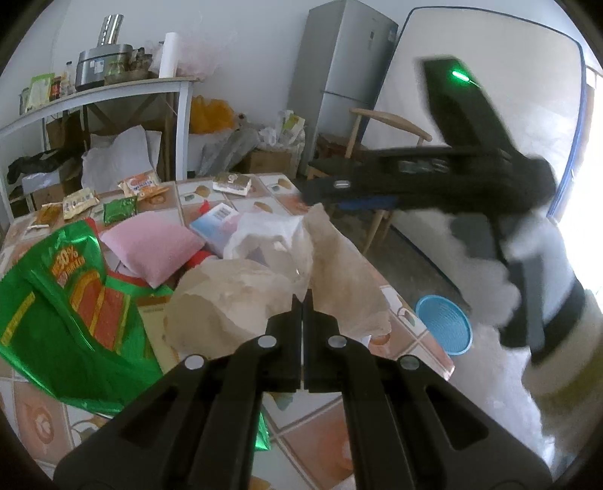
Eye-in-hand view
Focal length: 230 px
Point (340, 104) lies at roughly 64 inches from the camera.
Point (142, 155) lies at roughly 43 inches from the camera.
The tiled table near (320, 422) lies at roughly 6 inches from the camera.
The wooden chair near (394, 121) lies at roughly 40 inches from the camera.
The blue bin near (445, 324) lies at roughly 29 inches from the camera.
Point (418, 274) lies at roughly 47 inches from the camera.
